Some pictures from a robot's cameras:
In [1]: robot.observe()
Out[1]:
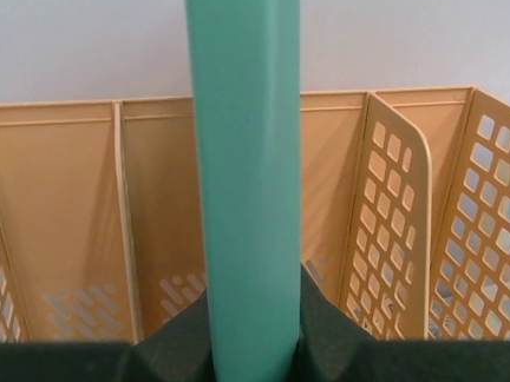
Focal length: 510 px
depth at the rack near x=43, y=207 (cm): 32.1
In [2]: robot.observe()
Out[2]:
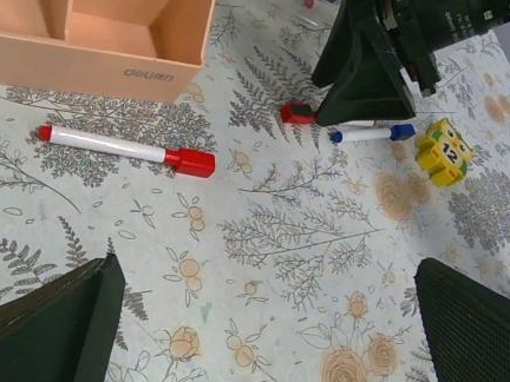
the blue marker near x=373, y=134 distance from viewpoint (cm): 44.9
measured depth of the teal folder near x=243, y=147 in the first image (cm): 6.5
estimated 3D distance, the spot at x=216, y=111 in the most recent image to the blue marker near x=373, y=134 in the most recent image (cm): 15.7
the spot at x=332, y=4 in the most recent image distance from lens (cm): 48.4
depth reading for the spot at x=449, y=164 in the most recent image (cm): 47.7
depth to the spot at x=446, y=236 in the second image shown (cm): 45.8
